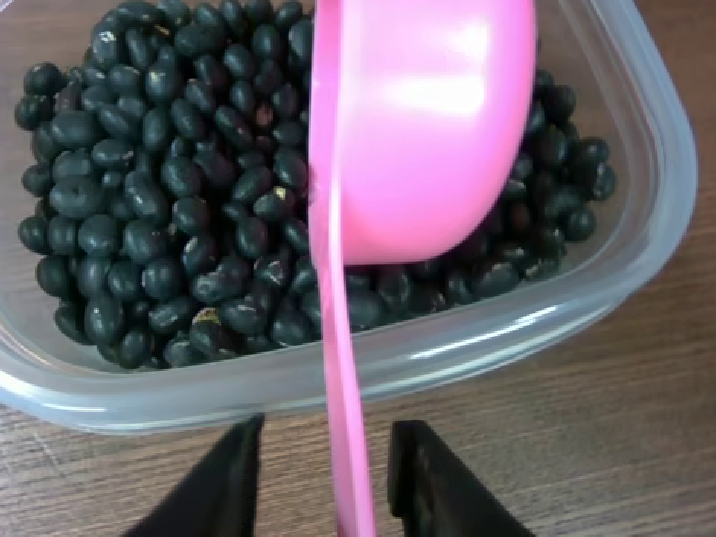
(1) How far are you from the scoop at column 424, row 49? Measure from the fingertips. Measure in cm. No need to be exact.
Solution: around 7 cm
